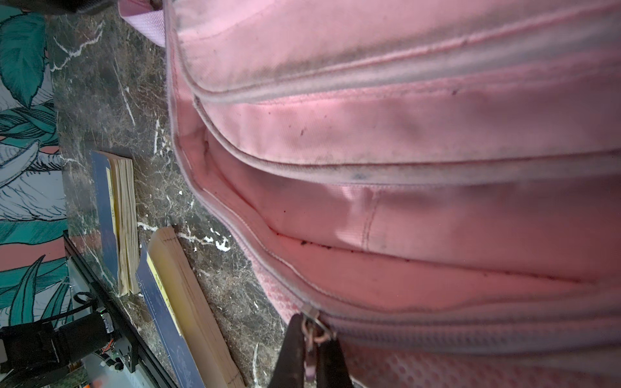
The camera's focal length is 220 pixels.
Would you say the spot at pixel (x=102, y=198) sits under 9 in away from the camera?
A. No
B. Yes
A
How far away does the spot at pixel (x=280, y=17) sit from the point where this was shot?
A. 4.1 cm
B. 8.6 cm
B
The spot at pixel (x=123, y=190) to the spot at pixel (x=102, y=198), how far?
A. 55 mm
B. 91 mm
B
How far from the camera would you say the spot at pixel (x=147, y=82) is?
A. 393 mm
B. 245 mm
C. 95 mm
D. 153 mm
B
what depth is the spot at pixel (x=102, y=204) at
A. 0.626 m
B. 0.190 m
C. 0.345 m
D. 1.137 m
C
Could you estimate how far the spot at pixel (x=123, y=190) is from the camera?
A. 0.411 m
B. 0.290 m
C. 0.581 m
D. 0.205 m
B
